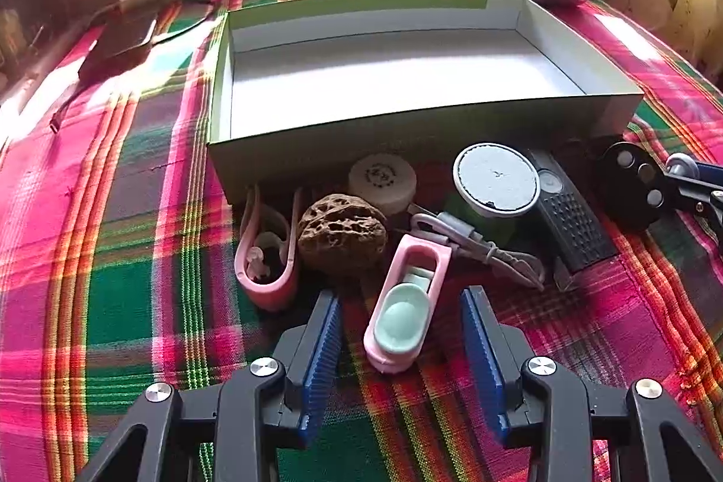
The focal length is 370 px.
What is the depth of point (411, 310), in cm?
10.6
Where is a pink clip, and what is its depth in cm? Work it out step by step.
Location: (430, 257)
Edge pixels: (379, 296), (431, 315)
Size in pixels = √((431 - 379)² + (315 - 296)²) = 55 px
True size ≈ 1.7 cm
Distance from the camera = focal length × true size / size in pixels = 370 × 1.7 / 55 = 11.4 cm
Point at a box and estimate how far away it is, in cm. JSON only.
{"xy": [321, 83], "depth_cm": 20.9}
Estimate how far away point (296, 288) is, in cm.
12.2
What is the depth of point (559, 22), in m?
0.236
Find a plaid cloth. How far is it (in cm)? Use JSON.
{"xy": [98, 286], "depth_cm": 11.6}
